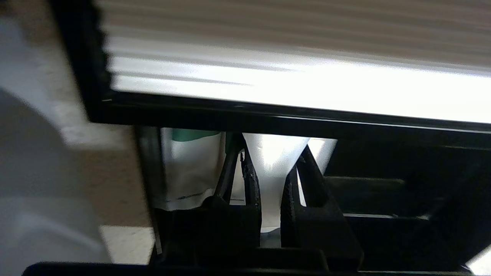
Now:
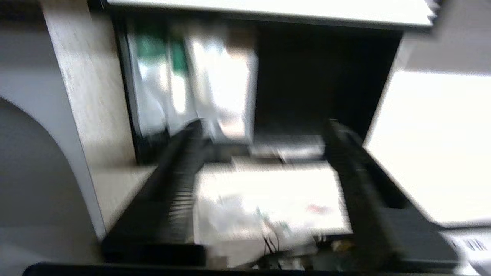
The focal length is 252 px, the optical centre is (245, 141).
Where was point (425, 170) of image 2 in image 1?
out of view
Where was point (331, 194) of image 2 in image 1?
hidden
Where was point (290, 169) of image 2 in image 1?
hidden
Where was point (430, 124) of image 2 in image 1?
out of view
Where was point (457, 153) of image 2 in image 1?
out of view
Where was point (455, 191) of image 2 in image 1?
out of view
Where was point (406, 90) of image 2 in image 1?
out of view
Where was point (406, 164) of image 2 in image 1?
out of view
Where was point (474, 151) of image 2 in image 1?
out of view
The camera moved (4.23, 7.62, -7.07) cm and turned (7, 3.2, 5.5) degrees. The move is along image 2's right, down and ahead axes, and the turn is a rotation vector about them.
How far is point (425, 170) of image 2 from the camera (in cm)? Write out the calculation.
Same point in image 1: out of view, so can't triangulate
Estimated depth ≈ 33.3 cm
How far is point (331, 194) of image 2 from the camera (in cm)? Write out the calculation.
Same point in image 1: hidden, so can't triangulate
Estimated depth ≈ 32.7 cm
